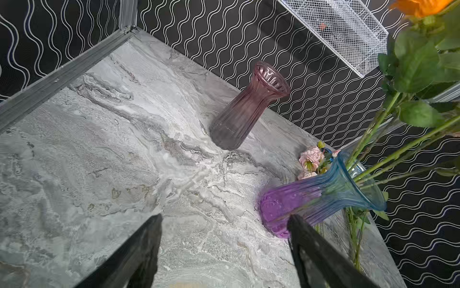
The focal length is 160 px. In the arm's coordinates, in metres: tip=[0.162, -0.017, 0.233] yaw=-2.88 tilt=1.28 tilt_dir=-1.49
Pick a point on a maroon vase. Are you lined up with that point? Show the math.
Maroon vase: at (232, 125)
Going straight down, the gripper lands at: (146, 271)
Gap right in the picture ~ 0.099 m
Gap up in the picture ~ 0.265 m
Picture right, in the arm's axes = (cos(yaw), sin(yaw)) = (cos(-2.88), sin(-2.88)) = (-0.966, -0.259)
Picture up, in the arm's axes = (-sin(yaw), cos(yaw)) = (0.259, -0.966)
Move = gap right * picture right + gap up * picture up = 0.099 * (-0.966, -0.259) + 0.265 * (0.259, -0.966) = (-0.027, -0.282) m
New position = tip + move = (0.162, -0.017) + (-0.027, -0.282) = (0.135, -0.299) m
Distance to move = sqrt((-0.027)**2 + (-0.282)**2) = 0.283 m
Lined up (within 0.02 m)? 0.283 >= 0.02, so no
